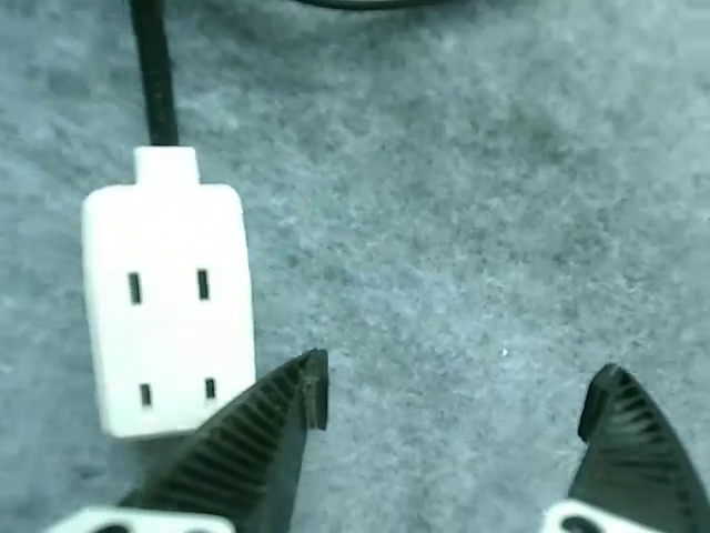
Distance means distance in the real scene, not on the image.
**If I drew a straight line from pixel (261,282) to pixel (413,354), how long would it be?**
roughly 4.0 cm

**Tell me how far into the scene pixel (285,282) sits, measured from the camera.**
roughly 10.9 cm

**Camera distance of pixel (413,354)?**
roughly 11.9 cm

**What's the distance to pixel (483,178) from the camera position?**
roughly 11.0 cm

